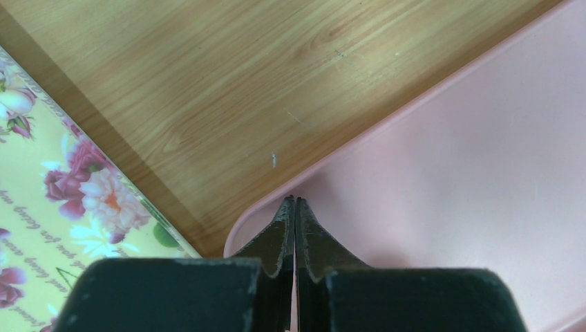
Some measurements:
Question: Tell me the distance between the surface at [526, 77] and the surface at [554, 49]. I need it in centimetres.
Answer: Approx. 1.8 centimetres

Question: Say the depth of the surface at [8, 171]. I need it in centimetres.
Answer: Approx. 12.7 centimetres

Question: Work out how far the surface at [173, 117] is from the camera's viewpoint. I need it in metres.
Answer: Approx. 0.134 metres

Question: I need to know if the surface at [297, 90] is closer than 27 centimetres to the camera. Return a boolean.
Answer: True

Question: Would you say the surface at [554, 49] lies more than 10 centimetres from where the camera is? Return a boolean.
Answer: True

